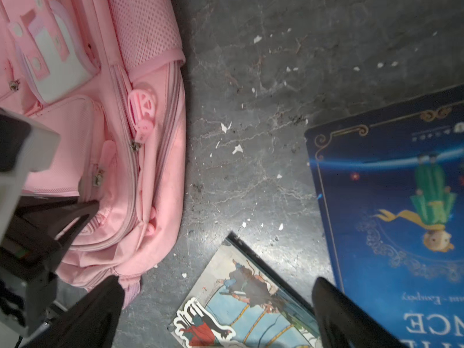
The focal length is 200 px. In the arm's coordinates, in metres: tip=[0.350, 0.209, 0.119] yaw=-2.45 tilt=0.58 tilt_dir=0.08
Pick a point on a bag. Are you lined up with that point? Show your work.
Bag: pixel (79, 64)
Where the gripper would land: (268, 214)
Error right in the picture ≈ -0.181 m
Error up in the picture ≈ 0.138 m
Picture right, in the arm's axes = (cos(yaw), sin(yaw)) = (cos(-2.45), sin(-2.45)) = (-0.770, -0.638)
Picture up, in the arm's axes = (-sin(yaw), cos(yaw)) = (0.638, -0.770)
Move = error right × picture right + error up × picture up = -0.181 × (-0.770, -0.638) + 0.138 × (0.638, -0.770) = (0.227, 0.009) m
Goal = tip + move = (0.350, 0.209) + (0.227, 0.009) = (0.577, 0.218) m
Length of the move = √(0.227² + 0.009²) = 0.227 m
Lined up (within 0.02 m)? 0.227 ≥ 0.02, so no
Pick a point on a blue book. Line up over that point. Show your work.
Blue book: pixel (409, 163)
Where the gripper would land: (268, 214)
Error right in the picture ≈ 0.092 m
Error up in the picture ≈ 0.051 m
Picture right, in the arm's axes = (cos(yaw), sin(yaw)) = (cos(-2.45), sin(-2.45)) = (-0.770, -0.638)
Picture up, in the arm's axes = (-sin(yaw), cos(yaw)) = (0.638, -0.770)
Move = error right × picture right + error up × picture up = 0.092 × (-0.770, -0.638) + 0.051 × (0.638, -0.770) = (-0.038, -0.098) m
Goal = tip + move = (0.350, 0.209) + (-0.038, -0.098) = (0.312, 0.111) m
Length of the move = √((-0.038)² + (-0.098)²) = 0.105 m
Already lined up (within 0.02 m)? 0.105 ≥ 0.02, so no
